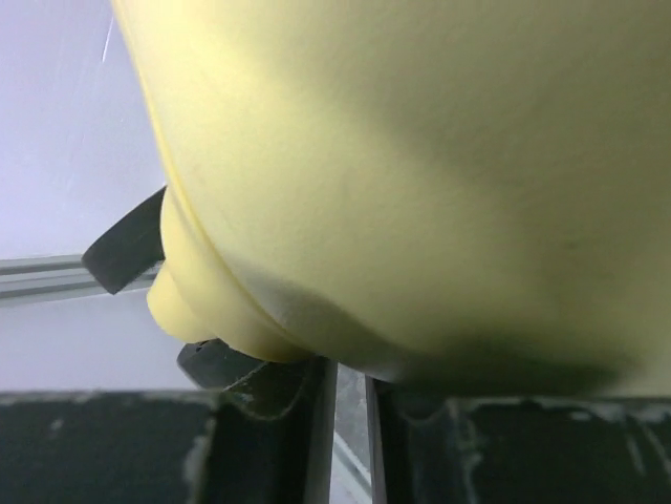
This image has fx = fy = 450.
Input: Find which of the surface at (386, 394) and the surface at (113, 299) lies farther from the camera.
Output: surface at (113, 299)
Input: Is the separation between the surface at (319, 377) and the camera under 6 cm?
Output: No.
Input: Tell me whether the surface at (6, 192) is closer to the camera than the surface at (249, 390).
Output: No.
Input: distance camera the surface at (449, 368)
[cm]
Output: 6.8
